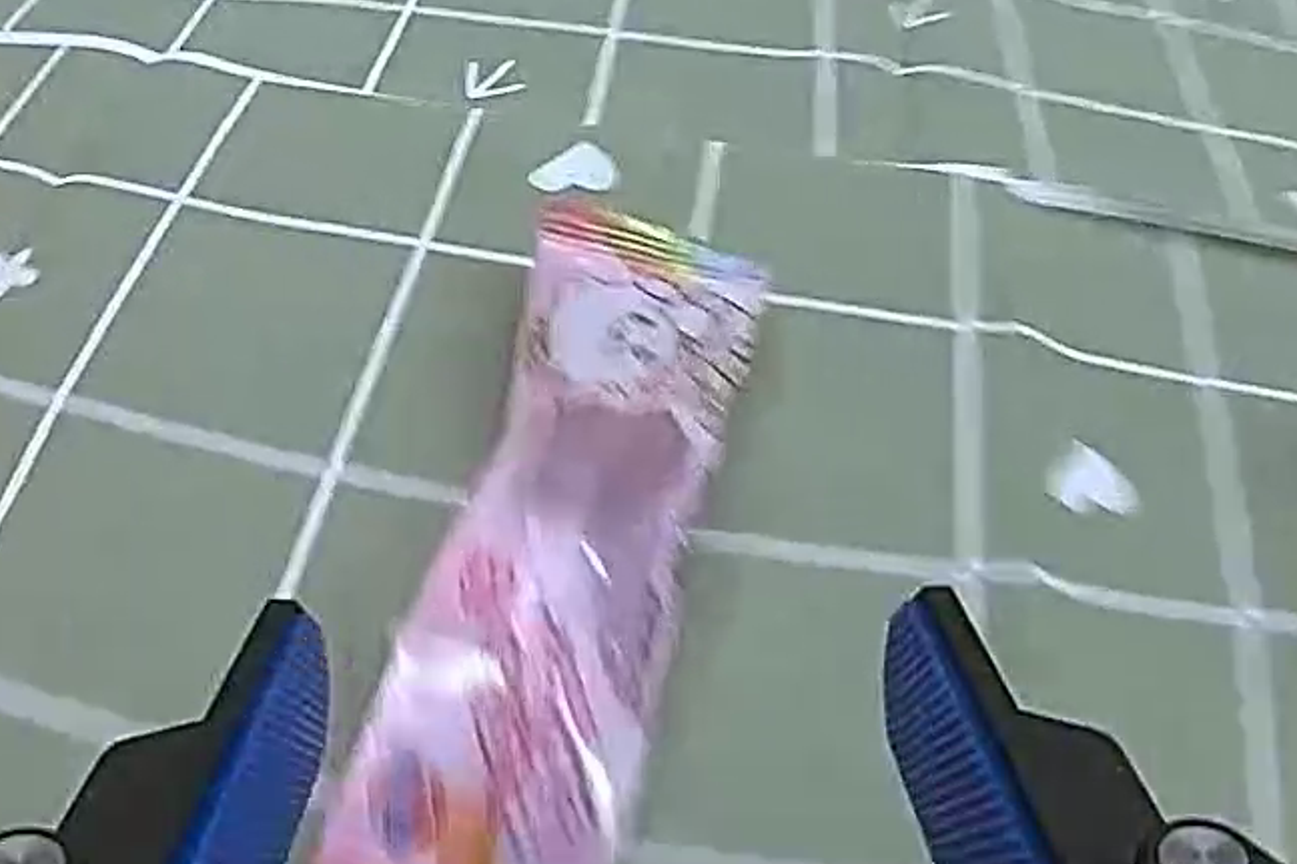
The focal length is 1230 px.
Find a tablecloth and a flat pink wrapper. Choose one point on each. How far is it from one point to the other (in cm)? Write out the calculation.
Tablecloth: at (1015, 55), depth ≈ 27.4 cm
Flat pink wrapper: at (544, 596), depth ≈ 15.7 cm
Gap across the image ≈ 14.4 cm
Depth gap = 27.4 − 15.7 = 11.7 cm
Total distance = √(gap across the image² + depth gap²) = √(14.4² + 11.7²) = 18.6 cm
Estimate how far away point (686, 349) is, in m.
0.185
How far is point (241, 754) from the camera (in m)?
0.092
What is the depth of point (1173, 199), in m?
0.239
